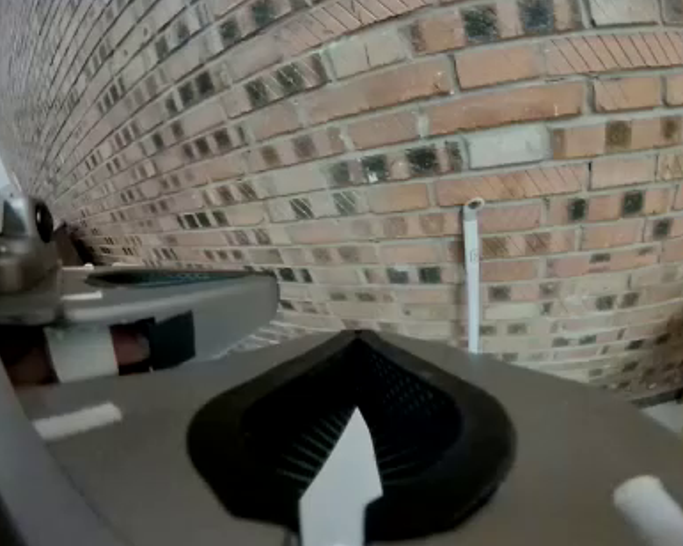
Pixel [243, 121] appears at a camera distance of 17.5 inches.
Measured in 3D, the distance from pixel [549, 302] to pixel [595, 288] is 3.9 inches.
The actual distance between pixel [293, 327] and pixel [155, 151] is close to 25.7 inches.
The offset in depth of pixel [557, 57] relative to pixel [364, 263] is -14.6 inches.
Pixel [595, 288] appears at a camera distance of 16.1 inches.
